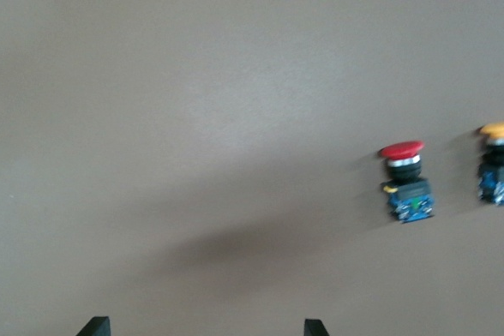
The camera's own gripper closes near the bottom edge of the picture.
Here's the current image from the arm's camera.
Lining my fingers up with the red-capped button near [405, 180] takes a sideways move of 18.8 cm to the right.
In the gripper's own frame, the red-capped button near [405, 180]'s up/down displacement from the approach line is 6.7 cm up.
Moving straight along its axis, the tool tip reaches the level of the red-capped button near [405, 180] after 17.5 cm.
